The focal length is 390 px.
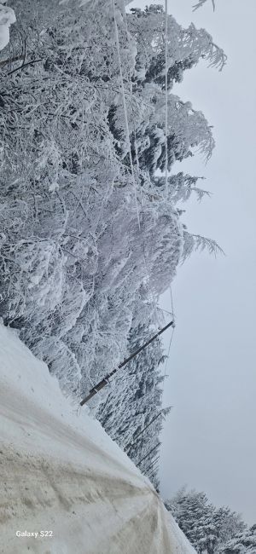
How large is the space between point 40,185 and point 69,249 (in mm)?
1965

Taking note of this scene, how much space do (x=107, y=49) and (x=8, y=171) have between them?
3.35 metres

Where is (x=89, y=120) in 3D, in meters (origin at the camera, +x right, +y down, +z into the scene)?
(-0.83, -3.34, 8.38)

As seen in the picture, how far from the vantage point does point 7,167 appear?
814cm

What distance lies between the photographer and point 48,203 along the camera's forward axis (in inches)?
410

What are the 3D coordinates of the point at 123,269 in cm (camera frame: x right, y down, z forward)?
(-16, -24, 1320)

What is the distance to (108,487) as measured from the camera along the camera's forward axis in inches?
273

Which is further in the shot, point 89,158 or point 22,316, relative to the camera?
point 22,316

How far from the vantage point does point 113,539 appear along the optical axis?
15.0 ft

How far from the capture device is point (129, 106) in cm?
896

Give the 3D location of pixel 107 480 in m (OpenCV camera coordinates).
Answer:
(-0.38, 3.87, 7.47)

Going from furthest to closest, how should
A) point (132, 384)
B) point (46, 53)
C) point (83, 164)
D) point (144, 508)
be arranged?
point (132, 384) → point (83, 164) → point (144, 508) → point (46, 53)

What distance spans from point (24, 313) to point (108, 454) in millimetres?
5559

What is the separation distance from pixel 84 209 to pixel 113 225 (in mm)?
1179

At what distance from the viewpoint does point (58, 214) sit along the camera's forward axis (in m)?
10.6

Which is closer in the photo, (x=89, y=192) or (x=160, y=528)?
(x=160, y=528)

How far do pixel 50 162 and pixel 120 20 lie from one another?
318 centimetres

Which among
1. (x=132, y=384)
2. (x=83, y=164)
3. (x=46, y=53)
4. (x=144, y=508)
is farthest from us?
(x=132, y=384)

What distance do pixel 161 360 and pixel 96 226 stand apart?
20408 millimetres

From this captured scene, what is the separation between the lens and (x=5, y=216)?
8.99 m

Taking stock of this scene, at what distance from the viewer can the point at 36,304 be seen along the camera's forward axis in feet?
33.6

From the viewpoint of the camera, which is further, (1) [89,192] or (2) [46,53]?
(1) [89,192]

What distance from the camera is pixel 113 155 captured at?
34.0ft
